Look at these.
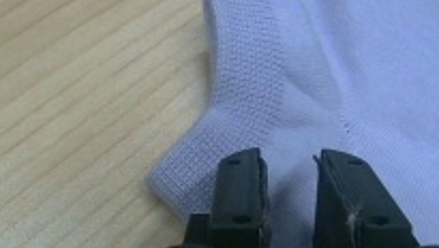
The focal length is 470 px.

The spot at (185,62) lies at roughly 13.6 cm from the camera.
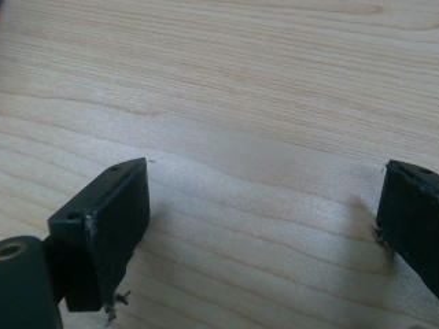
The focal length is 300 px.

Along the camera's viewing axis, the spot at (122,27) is 15.2 cm out.
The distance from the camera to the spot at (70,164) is 11.5 cm.
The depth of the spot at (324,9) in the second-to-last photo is 14.2 cm.
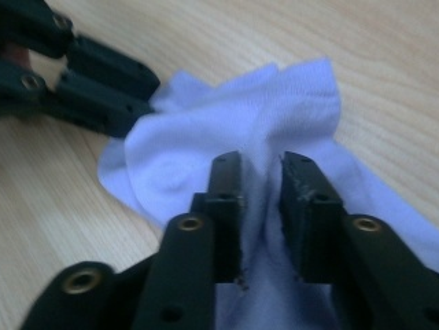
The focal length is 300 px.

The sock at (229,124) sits 10.0 cm from the camera.
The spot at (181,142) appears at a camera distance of 10.9 cm.
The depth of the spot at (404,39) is 15.1 cm.
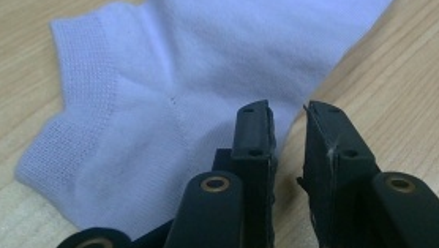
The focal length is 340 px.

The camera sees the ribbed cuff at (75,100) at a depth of 10.6 cm.
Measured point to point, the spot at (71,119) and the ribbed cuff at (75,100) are 0.6 cm apart.
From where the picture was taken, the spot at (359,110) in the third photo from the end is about 12.2 cm away.
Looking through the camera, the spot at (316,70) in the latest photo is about 11.1 cm away.
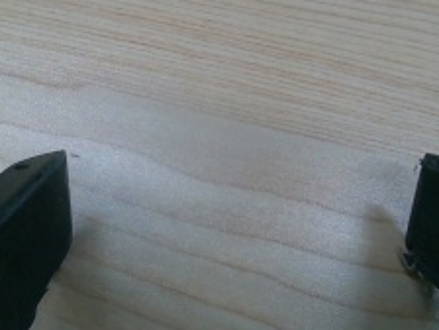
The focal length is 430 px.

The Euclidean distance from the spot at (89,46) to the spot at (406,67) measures 9.6 cm.
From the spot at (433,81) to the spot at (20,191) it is 11.5 cm.
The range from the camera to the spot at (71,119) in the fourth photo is 10.3 cm.
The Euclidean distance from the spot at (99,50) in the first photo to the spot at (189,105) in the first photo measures 3.1 cm.
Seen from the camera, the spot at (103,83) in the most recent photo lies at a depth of 12.1 cm.
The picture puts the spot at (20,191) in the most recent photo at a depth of 7.0 cm.
